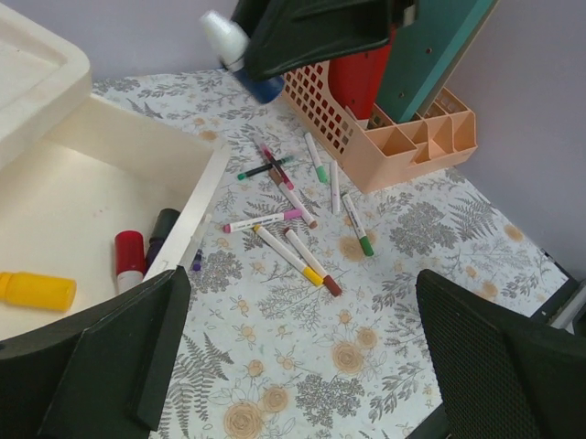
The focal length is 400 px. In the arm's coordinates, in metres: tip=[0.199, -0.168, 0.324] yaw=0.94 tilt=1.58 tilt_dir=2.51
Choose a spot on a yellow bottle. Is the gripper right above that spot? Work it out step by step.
Yellow bottle: pixel (22, 288)
Spot straight below the gripper: below the picture
Error right in the picture ≈ -0.141 m
Error up in the picture ≈ 0.047 m
Picture right, in the arm's axes = (cos(yaw), sin(yaw)) = (cos(0.94), sin(0.94)) = (0.590, 0.808)
Picture up, in the arm's axes = (-sin(yaw), cos(yaw)) = (-0.808, 0.590)
Move = error right × picture right + error up × picture up = -0.141 × (0.590, 0.808) + 0.047 × (-0.808, 0.590) = (-0.121, -0.086) m
New position = tip + move = (0.199, -0.168) + (-0.121, -0.086) = (0.078, -0.254) m
Distance to move = √((-0.121)² + (-0.086)²) = 0.148 m
Lined up (within 0.02 m)? 0.148 ≥ 0.02, so no
